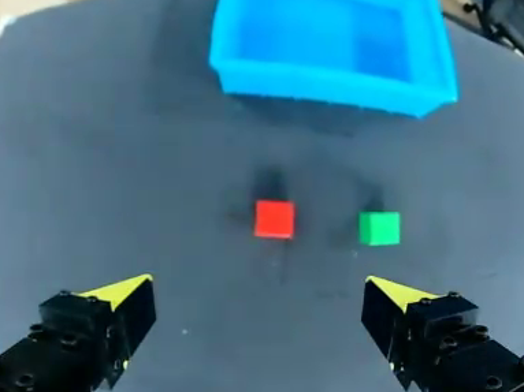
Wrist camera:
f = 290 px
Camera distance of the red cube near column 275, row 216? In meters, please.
0.244
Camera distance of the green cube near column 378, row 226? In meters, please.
0.244
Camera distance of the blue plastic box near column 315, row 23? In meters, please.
0.297
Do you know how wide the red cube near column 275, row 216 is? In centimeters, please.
3.1
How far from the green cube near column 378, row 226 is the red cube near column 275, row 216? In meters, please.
0.095
